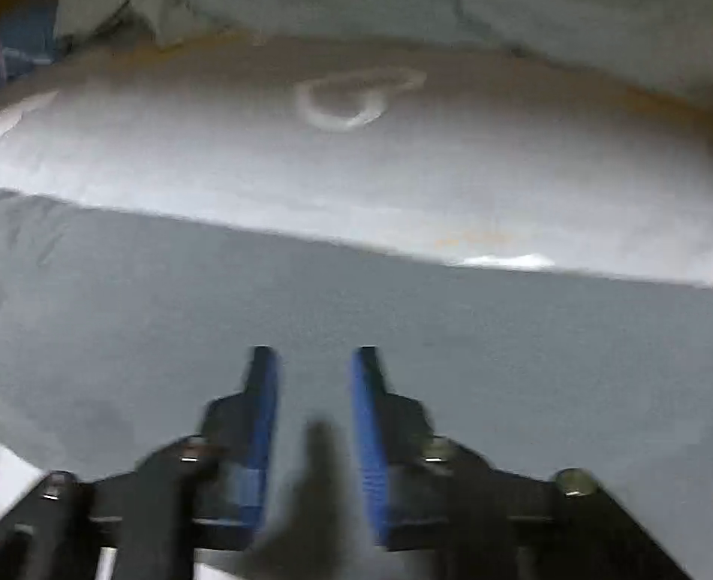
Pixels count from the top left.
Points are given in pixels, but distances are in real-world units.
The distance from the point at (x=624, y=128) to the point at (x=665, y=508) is 0.32 m.
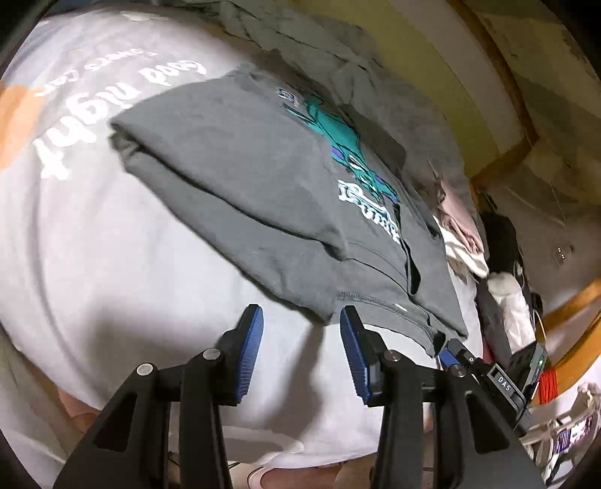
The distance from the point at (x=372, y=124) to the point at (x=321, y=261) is 0.51 m.
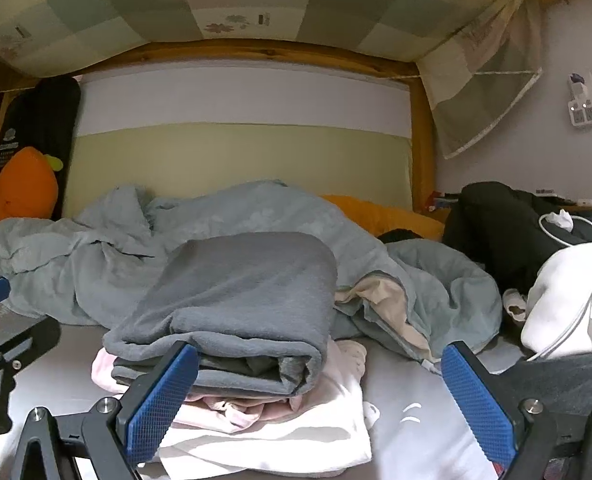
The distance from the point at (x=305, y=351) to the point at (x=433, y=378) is 0.23 m.
